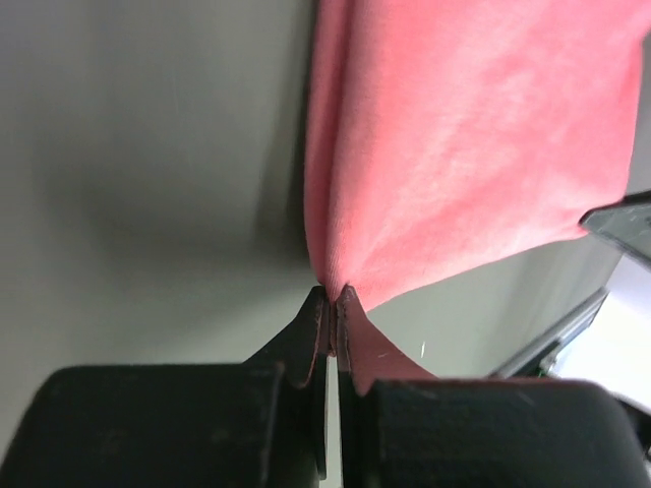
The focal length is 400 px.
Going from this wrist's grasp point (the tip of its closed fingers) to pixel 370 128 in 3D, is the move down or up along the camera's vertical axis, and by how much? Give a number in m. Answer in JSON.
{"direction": "up", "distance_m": 0.058}

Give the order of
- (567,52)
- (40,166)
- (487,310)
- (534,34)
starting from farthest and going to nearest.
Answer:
1. (487,310)
2. (567,52)
3. (534,34)
4. (40,166)

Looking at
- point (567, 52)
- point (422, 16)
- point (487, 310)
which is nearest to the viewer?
point (422, 16)

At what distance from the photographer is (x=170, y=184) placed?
10.4 cm

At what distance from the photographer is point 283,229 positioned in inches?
5.41

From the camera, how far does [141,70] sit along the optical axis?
0.09m

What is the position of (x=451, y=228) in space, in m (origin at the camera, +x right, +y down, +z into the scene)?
(0.056, -0.008, 0.186)

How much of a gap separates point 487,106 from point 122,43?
0.14 m

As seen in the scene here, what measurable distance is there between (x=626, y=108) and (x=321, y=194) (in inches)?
9.23

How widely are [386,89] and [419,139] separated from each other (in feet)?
0.09

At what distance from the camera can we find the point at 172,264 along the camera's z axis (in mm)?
115

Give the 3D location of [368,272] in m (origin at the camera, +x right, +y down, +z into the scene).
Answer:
(0.015, 0.011, 0.160)

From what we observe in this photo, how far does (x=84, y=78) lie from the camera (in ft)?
0.27

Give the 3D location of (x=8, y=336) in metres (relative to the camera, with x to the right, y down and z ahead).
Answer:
(-0.078, 0.022, 0.095)

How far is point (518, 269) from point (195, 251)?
290 millimetres

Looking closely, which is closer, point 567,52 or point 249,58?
point 249,58

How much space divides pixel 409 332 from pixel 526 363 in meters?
0.35

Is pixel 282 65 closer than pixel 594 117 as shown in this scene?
Yes

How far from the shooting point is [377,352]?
0.09m

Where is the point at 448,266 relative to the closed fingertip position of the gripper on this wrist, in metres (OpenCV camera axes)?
(0.057, -0.008, 0.047)

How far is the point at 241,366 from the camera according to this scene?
34 mm

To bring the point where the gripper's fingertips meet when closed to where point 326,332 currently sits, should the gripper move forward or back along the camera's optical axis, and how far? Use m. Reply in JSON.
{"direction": "back", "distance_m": 0.047}

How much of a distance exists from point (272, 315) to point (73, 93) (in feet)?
0.33

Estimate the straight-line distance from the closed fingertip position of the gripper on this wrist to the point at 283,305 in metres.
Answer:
0.02

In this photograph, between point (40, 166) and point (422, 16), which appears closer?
point (40, 166)

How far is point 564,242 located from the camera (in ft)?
1.27

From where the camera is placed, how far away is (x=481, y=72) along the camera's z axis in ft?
0.52
